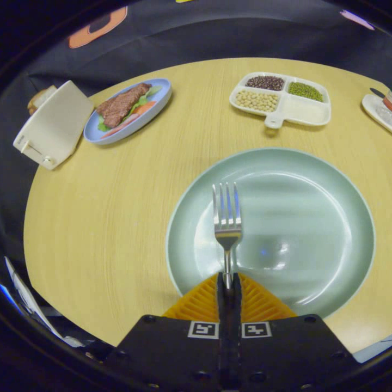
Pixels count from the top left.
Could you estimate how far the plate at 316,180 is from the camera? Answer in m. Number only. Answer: 0.16
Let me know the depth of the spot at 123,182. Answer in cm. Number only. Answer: 25
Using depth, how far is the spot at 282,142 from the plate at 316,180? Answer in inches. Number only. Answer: 3
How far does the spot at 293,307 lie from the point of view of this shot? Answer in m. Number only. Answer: 0.12
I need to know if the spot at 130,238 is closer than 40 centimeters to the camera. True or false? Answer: True.
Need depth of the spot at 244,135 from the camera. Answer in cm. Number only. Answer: 22
